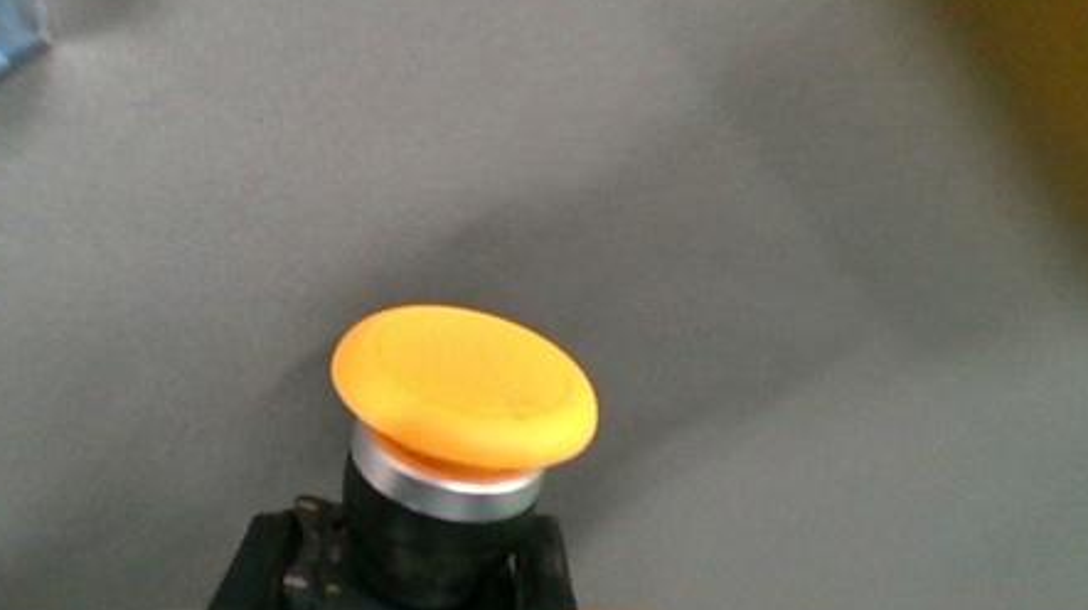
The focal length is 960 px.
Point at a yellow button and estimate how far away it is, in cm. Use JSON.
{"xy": [459, 389], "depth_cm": 13.8}
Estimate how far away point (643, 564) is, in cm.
20.7
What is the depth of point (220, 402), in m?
0.179
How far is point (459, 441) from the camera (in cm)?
13.1
